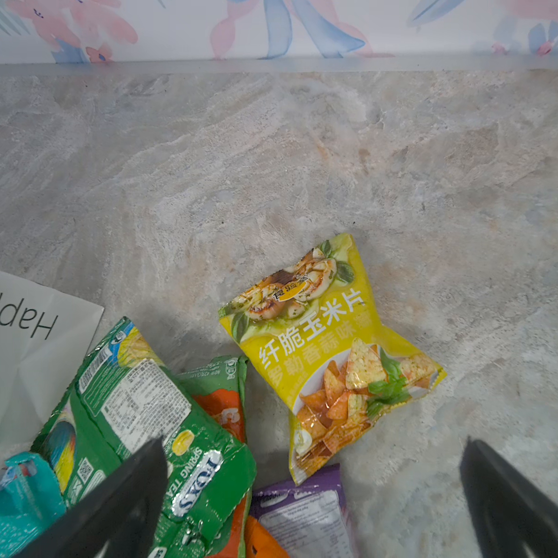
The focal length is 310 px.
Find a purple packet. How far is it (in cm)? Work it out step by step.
Position in the image: (303, 514)
Endpoints: (265, 528), (346, 510)
Apparent span = sqrt((346 - 265)**2 + (528 - 510)**2) = 83 px
Physical span ~ 5.7 cm
Distance from the camera = focal length * physical span / apparent span = 310 * 5.7 / 83 = 21.3 cm
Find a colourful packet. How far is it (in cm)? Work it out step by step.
Position in the image: (337, 365)
Endpoints: (266, 277), (370, 427)
Apparent span = sqrt((370 - 266)**2 + (427 - 277)**2) = 183 px
Physical span ~ 13.6 cm
Distance from the camera = focal length * physical span / apparent span = 310 * 13.6 / 183 = 23.0 cm
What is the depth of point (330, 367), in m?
0.217
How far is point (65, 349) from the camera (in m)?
0.293
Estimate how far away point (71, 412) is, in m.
0.240
